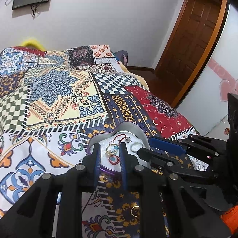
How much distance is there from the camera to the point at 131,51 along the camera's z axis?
1.521m

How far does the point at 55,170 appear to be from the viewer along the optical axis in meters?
0.137

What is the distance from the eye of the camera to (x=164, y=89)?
1820 millimetres

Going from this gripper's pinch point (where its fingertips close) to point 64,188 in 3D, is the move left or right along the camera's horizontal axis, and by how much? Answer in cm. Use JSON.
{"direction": "left", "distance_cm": 2.3}

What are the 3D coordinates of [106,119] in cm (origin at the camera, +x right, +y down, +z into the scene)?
(-2.5, 0.1, 22.3)

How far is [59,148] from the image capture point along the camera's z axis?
0.166 meters

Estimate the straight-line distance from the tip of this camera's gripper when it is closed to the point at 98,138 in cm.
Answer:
4.6

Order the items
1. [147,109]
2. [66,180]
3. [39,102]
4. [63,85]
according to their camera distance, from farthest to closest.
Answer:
[147,109] → [63,85] → [39,102] → [66,180]

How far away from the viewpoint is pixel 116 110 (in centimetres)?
23.9

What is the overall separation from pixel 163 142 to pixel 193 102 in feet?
3.675

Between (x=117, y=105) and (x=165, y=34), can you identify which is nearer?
(x=117, y=105)

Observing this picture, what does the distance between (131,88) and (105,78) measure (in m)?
0.088

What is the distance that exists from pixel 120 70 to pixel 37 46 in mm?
1028

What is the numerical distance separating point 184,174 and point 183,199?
46 mm

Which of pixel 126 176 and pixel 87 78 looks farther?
pixel 87 78

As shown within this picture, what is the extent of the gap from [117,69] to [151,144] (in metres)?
0.518

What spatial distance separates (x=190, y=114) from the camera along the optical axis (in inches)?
41.30

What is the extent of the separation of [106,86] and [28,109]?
0.673 ft

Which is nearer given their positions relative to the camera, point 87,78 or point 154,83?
point 87,78

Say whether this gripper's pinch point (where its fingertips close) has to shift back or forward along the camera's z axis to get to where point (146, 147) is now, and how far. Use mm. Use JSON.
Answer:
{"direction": "forward", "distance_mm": 49}

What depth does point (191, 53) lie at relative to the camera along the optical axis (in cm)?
124.2

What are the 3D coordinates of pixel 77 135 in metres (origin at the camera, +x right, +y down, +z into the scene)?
(-0.076, 0.029, 0.193)

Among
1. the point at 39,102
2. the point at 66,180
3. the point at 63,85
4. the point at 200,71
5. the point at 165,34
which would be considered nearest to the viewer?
the point at 66,180

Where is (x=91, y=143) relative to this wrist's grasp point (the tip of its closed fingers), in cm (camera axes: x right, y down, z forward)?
(-3.1, 0.2, 2.9)

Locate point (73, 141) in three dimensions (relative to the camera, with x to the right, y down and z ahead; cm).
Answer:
(-8.0, 3.9, 18.4)

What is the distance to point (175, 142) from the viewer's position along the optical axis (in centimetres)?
14.4

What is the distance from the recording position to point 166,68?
5.778 feet
